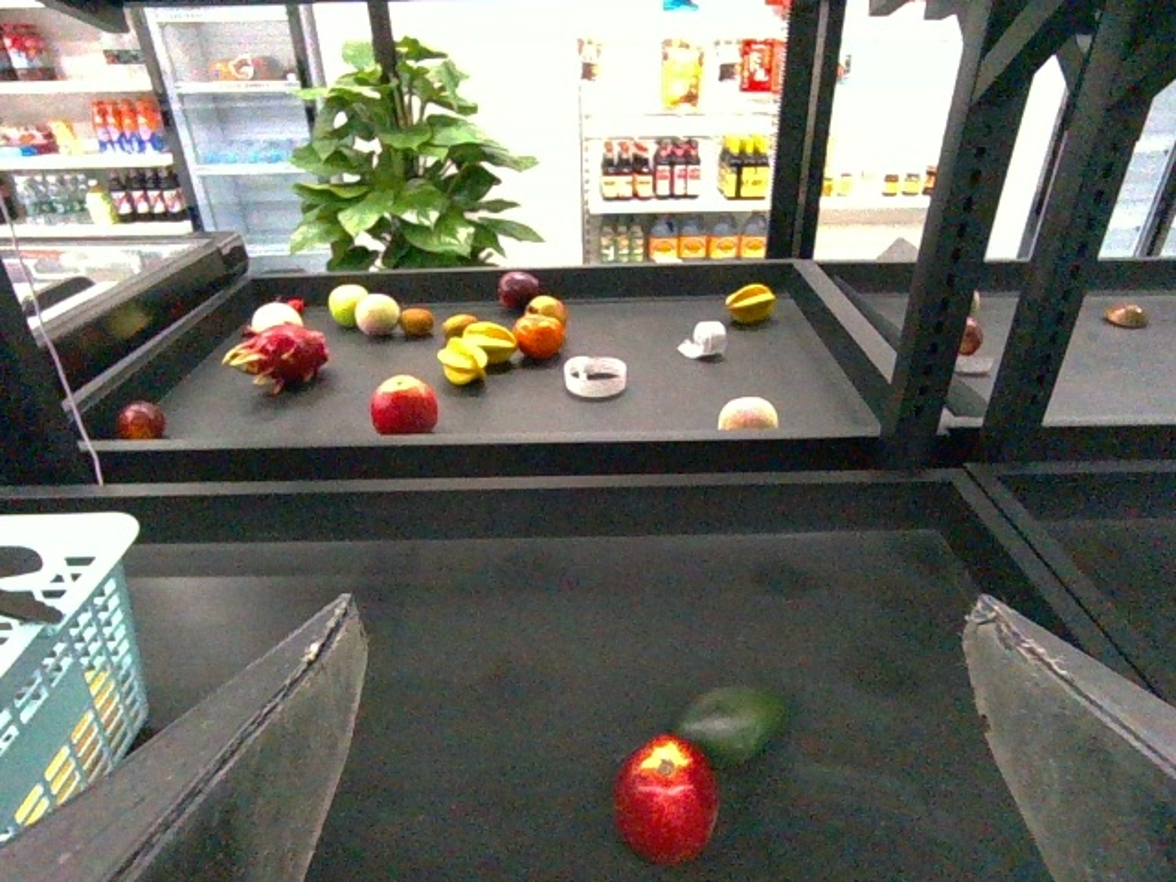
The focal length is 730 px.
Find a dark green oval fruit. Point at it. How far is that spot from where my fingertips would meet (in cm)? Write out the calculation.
Where the fingertips would meet: at (646, 614), depth ≈ 10.0 cm
Dark green oval fruit: at (732, 721), depth ≈ 56.7 cm
Ahead = object depth − fingertip depth = 56.7 − 10.0 = 46.7 cm
Right of the fingertips ≈ 10.3 cm
Down from the fingertips ≈ 18.8 cm
Straight-line distance = √(ahead² + right² + down²) = √(46.7² + 10.3² + 18.8²) = 51.4 cm
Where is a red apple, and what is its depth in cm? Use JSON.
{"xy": [666, 798], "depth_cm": 49.2}
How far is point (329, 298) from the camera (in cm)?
151.7
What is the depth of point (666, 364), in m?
1.260
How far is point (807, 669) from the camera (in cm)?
66.6
